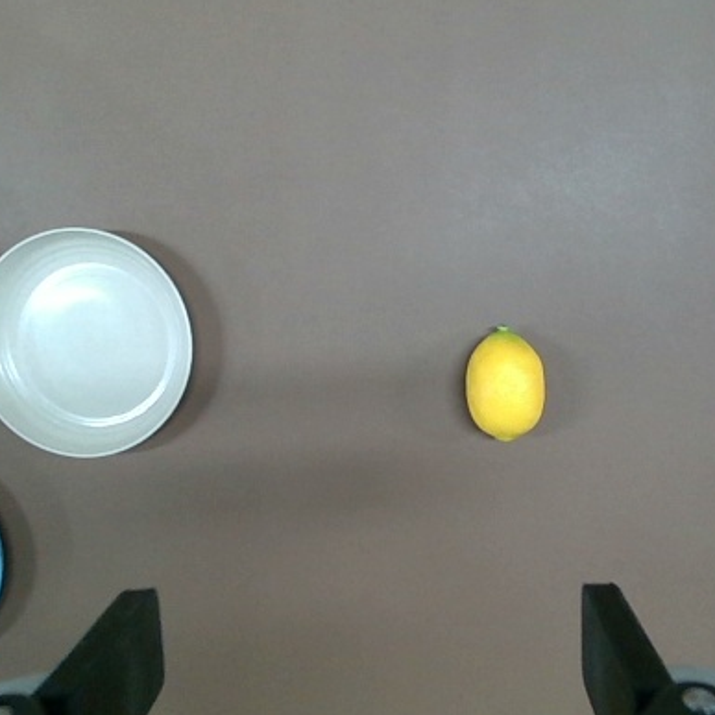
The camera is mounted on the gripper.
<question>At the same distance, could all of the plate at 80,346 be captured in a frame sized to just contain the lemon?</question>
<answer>no</answer>
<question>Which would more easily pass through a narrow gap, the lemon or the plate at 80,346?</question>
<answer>the lemon</answer>
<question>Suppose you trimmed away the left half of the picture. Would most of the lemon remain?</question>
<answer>yes</answer>
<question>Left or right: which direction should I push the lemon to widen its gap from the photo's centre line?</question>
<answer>right</answer>
